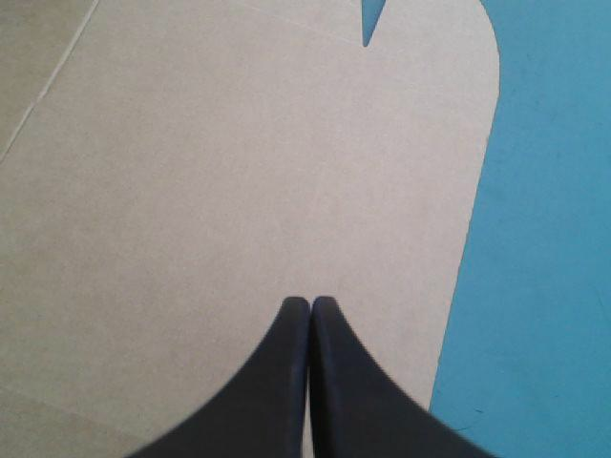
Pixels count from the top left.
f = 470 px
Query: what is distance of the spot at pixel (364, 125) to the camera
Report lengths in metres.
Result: 0.313 metres
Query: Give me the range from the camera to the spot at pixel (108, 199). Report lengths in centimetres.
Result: 28.1 centimetres
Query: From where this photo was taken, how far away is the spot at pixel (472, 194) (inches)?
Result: 12.0 inches
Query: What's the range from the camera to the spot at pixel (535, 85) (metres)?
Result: 0.339 metres
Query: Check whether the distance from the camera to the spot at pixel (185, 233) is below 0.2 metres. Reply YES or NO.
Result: NO
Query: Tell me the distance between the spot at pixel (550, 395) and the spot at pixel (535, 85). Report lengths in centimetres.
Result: 20.7 centimetres
